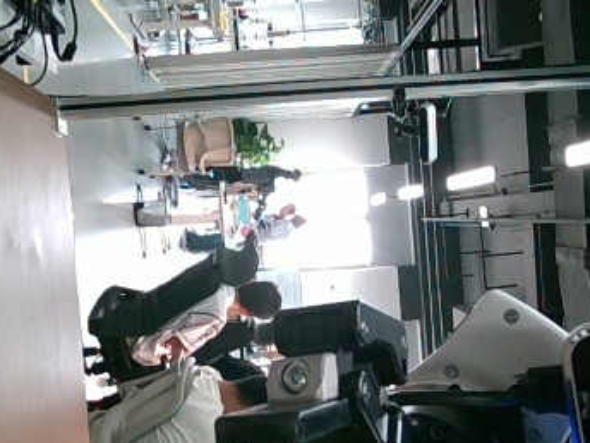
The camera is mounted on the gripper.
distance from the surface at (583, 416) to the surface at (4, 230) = 3.2 ft
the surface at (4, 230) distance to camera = 3.4 ft
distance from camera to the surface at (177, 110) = 4.6 ft
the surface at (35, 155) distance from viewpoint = 4.0 ft
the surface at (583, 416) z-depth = 0.8 ft
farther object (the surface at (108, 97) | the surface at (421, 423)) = the surface at (108, 97)
